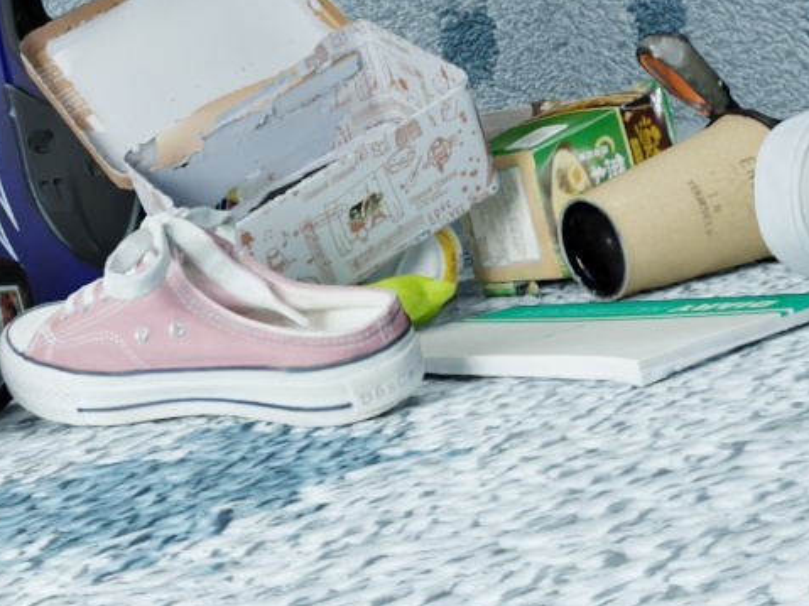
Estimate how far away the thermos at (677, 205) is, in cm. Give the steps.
Edges: (561, 239), (753, 185)
Actual size across the line of sight ≈ 11.3 cm
Apparent size = √((753 - 561)² + (239 - 185)²) = 199 px
Focal length ≈ 1550 px
Distance from the camera = focal length · actual size / apparent size = 1550 · 11.3 / 199 = 88.0 cm
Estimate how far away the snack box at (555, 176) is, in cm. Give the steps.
Edges: (534, 103), (533, 291)
Actual size across the line of sight ≈ 11.5 cm
Apparent size = √((534 - 533)² + (291 - 103)²) = 188 px
Distance from the camera = focal length · actual size / apparent size = 1550 · 11.5 / 188 = 94.8 cm
